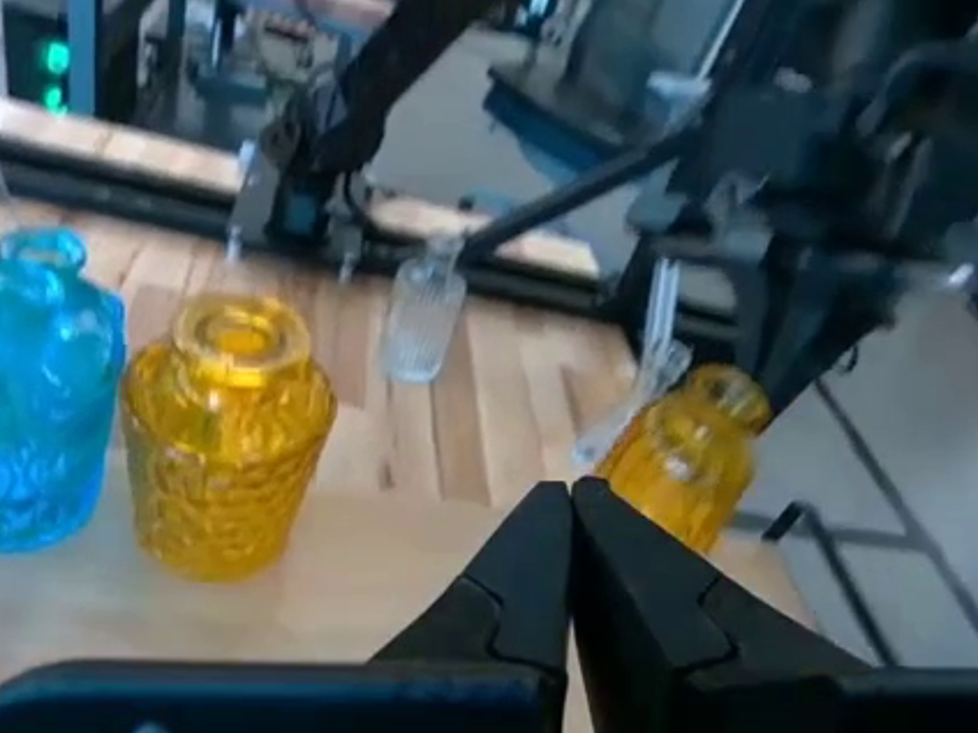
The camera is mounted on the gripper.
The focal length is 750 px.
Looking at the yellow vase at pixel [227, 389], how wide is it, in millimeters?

65 mm

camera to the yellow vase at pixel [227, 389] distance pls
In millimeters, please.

252 mm

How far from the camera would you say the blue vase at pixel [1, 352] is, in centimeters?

23.5 cm

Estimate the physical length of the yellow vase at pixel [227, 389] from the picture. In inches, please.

4.3 in

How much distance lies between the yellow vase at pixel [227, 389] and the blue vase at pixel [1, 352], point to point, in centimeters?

6.9 cm

